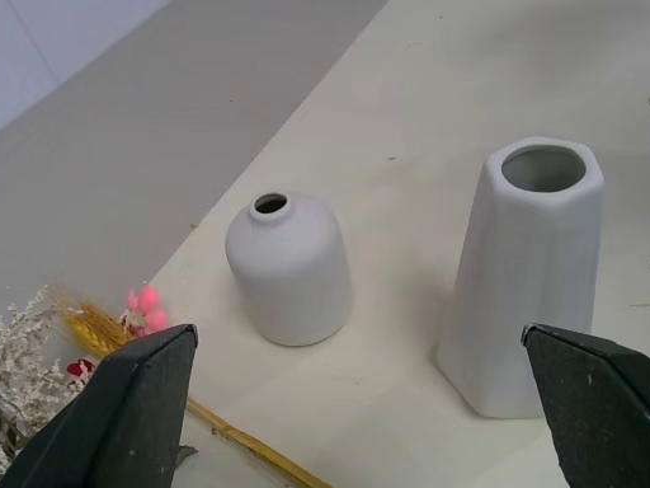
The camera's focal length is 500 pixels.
(1) What's the actual width across the rounded white vase at [287, 259]?
[a] 5.3 inches
[b] 2.7 inches
[c] 1.3 inches
Solution: b
